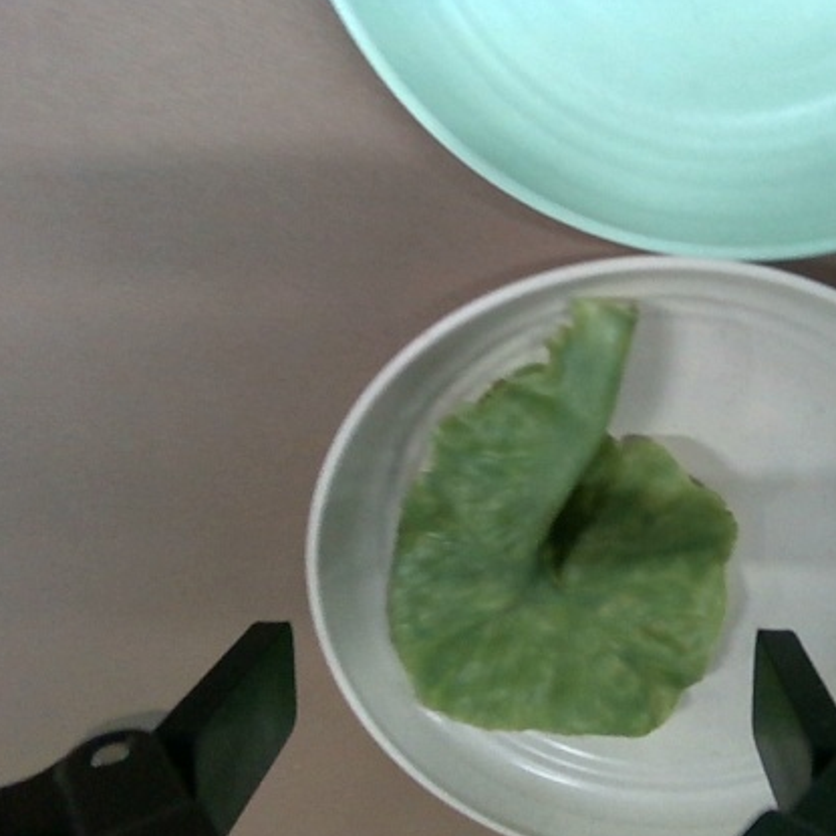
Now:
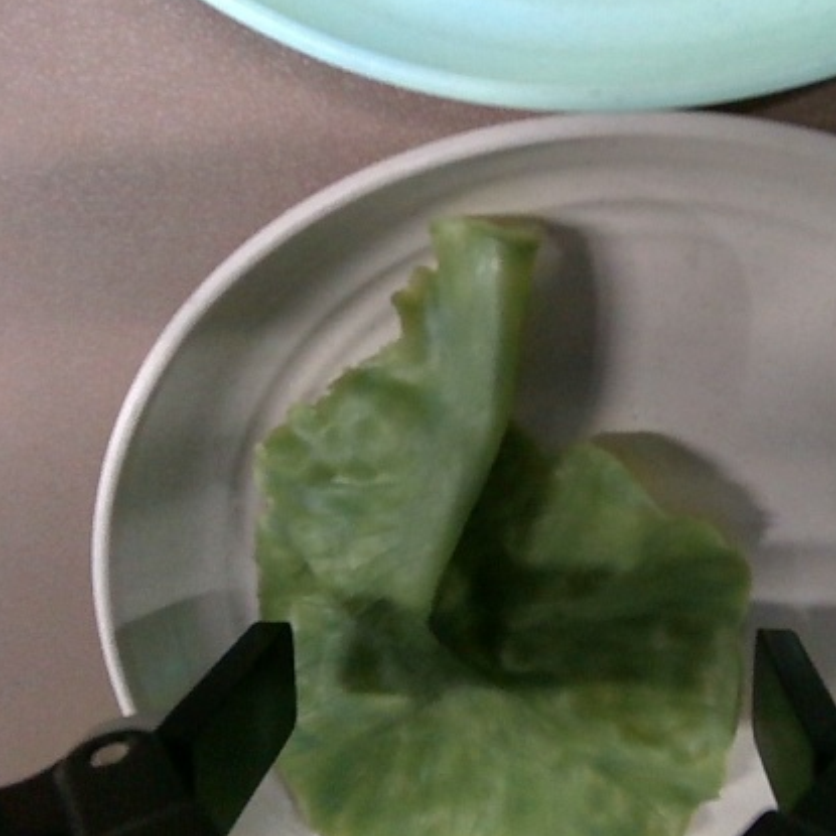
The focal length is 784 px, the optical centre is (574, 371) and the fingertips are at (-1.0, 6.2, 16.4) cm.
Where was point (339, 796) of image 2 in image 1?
[435, 676]
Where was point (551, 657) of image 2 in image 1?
[603, 579]
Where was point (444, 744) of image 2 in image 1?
[511, 642]
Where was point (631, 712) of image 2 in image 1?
[649, 619]
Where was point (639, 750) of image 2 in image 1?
[652, 645]
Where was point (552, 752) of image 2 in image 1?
[592, 646]
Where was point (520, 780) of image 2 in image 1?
[563, 669]
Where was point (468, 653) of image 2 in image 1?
[547, 573]
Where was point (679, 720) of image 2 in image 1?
[681, 626]
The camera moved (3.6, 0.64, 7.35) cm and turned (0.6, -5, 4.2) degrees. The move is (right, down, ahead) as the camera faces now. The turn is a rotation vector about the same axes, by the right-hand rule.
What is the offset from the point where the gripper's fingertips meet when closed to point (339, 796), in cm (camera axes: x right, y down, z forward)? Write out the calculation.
Match in image 1: (435, 676)
Lens distortion: small
With the camera's turn undone = (435, 676) rotated by (-0.6, 5, -4.2) degrees = (527, 689)
Parallax in x = 527 - 339 = 188 px
Pixels from centre = 527 - 574 = -47 px
Depth = (focal length × move right - pixels from centre × move ahead) / parallax = (784 × 3.6 - (-47) × 7.35) / 188 = (2822.4 - (-345.45)) / 188 = 3167.85 / 188 = 16.9 cm
Right of the camera = (x - centre x) × depth / focal length = (339 - 574) × 16.9 / 784 = -5.1 cm
Down from the camera = (y - centre y) × depth / focal length = (796 - 371) × 16.9 / 784 = 9.2 cm
From the fingertips = (right, down, depth) - fingertips = (-5.1, 9.2, 16.9) - (-1.0, 6.2, 16.4) = (-4.1, 3.0, 0.5) cm
Between the fingers? no
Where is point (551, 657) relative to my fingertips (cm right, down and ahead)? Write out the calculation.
Match in image 1: (603, 579)
Lens distortion: small
With the camera's turn undone = (603, 579) rotated by (-0.6, 5, -4.2) degrees = (688, 584)
Parallax in x = 688 - 551 = 137 px
Pixels from centre = 688 - 574 = 114 px
Depth = (focal length × move right - pixels from centre × move ahead) / parallax = (784 × 3.6 - 114 × 7.35) / 137 = (2822.4 - 837.9) / 137 = 1984.5 / 137 = 14.5 cm
Right of the camera = (x - centre x) × depth / focal length = (551 - 574) × 14.5 / 784 = -0.4 cm
Down from the camera = (y - centre y) × depth / focal length = (657 - 371) × 14.5 / 784 = 5.3 cm
From the fingertips = (right, down, depth) - fingertips = (-0.4, 5.3, 14.5) - (-1.0, 6.2, 16.4) = (0.6, -0.9, -1.9) cm
Between the fingers? maybe
